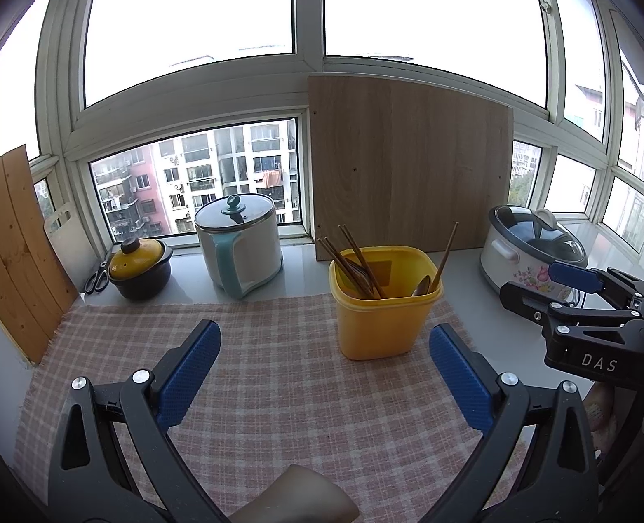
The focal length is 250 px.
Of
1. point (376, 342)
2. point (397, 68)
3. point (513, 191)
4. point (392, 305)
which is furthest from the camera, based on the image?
point (513, 191)

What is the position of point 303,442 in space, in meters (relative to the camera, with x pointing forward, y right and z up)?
(0.262, -0.023, -0.229)

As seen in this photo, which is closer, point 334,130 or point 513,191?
point 334,130

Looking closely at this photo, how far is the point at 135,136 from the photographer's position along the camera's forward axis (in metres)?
0.427

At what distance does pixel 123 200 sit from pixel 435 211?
0.854 meters

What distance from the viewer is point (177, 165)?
0.544m

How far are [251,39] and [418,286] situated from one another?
595 mm

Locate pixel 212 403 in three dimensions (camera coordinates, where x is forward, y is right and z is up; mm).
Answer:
(298, -156, -205)

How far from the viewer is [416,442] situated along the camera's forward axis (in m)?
0.250

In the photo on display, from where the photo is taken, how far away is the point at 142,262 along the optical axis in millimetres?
436

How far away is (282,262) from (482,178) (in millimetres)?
541

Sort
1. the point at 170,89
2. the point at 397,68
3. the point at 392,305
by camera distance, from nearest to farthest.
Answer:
the point at 392,305 < the point at 170,89 < the point at 397,68

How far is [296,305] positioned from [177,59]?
2.012 feet

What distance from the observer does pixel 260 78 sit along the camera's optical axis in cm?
40.7

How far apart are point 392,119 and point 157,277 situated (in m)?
0.603

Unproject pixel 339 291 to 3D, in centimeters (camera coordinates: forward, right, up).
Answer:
(29.3, 2.0, -3.5)

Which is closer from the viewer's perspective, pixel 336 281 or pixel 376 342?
pixel 336 281

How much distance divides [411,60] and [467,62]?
0.197m

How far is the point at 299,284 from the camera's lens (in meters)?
0.519

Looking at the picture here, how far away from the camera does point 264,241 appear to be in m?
0.471

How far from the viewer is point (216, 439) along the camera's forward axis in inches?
10.03

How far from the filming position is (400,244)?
0.589 m

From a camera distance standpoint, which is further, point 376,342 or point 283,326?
point 283,326
